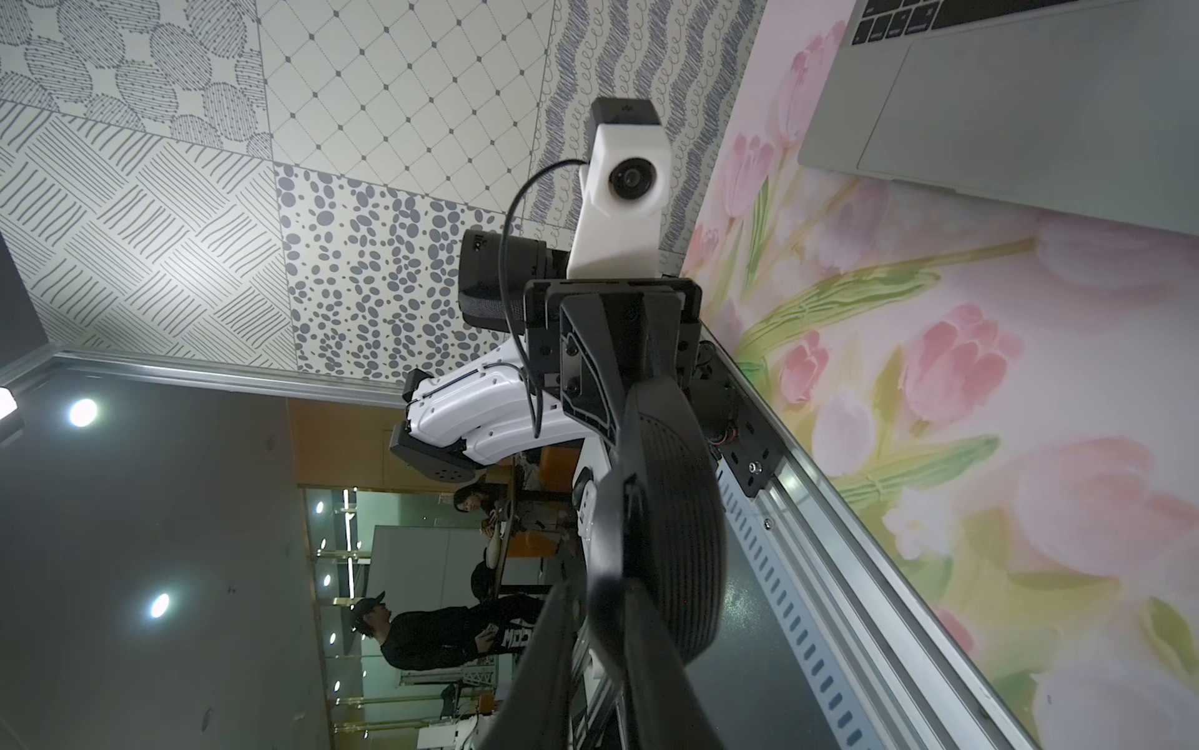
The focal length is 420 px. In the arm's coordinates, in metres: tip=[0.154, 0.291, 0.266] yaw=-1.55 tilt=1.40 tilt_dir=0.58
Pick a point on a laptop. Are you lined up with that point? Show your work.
Laptop: at (1034, 102)
Spot straight below the gripper: (679, 608)
Offset right in the picture ≈ 0.052 m
Offset up in the picture ≈ 0.239 m
Picture right, in the arm's axes = (cos(yaw), sin(yaw)) = (cos(-1.55), sin(-1.55)) = (0.021, -1.000)
Picture up, in the arm's axes = (-sin(yaw), cos(yaw)) = (1.000, 0.021)
Move = offset right × picture right + offset up × picture up = 0.052 × (0.021, -1.000) + 0.239 × (1.000, 0.021) = (0.240, -0.047) m
Goal = tip + move = (0.154, 0.291) + (0.240, -0.047) = (0.394, 0.244) m
Distance to move = √(0.240² + (-0.047)²) = 0.245 m
Lined up (within 0.02 m)? 0.245 ≥ 0.02, so no
